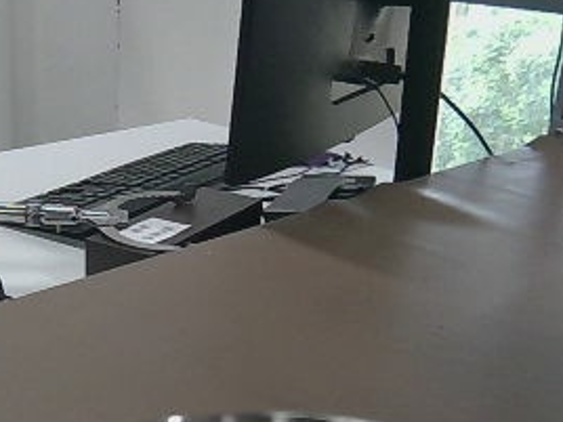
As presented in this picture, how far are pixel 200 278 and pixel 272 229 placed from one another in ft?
0.47

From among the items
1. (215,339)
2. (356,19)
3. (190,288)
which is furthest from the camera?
(356,19)

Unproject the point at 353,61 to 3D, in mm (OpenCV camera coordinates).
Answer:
(77, -162, 1101)

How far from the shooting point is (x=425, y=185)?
3.563 ft

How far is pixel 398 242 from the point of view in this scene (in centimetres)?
90.1

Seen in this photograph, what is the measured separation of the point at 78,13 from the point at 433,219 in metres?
1.66

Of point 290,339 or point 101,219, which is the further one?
point 101,219

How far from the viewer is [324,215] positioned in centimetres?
96.2

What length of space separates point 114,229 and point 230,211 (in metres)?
0.15

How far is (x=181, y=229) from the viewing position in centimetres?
99.5

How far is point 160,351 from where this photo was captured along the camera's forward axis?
646 mm

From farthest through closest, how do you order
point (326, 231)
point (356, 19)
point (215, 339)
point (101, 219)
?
1. point (356, 19)
2. point (101, 219)
3. point (326, 231)
4. point (215, 339)

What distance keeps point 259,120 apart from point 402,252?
0.602 feet

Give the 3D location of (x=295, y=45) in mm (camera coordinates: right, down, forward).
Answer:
(12, -157, 955)

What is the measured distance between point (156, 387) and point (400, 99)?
2.195ft

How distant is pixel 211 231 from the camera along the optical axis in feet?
3.33

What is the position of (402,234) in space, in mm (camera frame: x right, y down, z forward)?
(110, 22, 921)

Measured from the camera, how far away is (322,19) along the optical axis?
3.263 ft

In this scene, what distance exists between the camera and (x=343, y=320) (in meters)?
0.72

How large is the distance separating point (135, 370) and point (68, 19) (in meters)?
1.96

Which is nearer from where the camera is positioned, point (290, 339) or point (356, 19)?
point (290, 339)

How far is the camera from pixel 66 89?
249.5 cm
